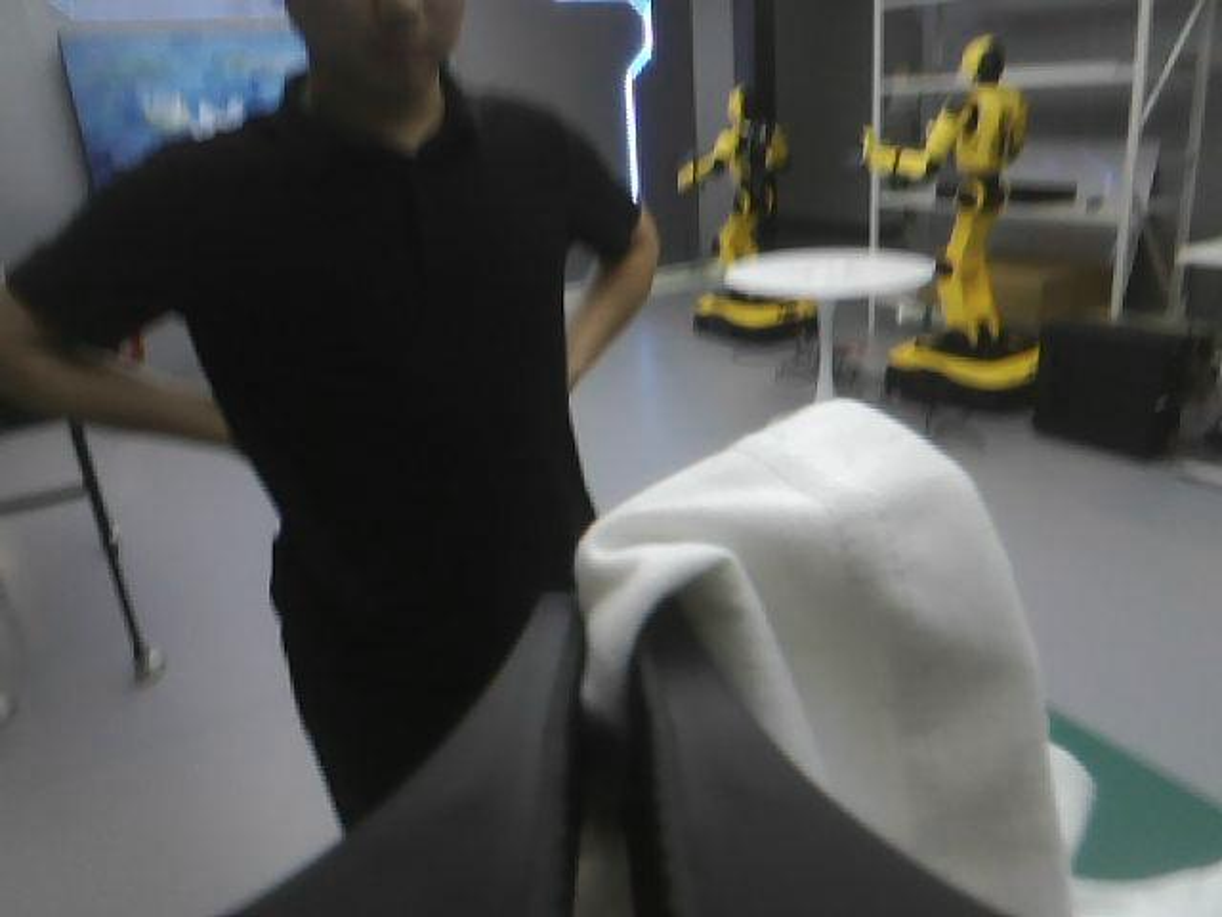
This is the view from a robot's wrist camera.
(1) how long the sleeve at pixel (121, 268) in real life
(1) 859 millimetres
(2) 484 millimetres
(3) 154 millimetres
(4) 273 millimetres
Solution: (3) 154 millimetres
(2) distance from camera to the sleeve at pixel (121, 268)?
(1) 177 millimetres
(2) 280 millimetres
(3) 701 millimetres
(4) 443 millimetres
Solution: (3) 701 millimetres
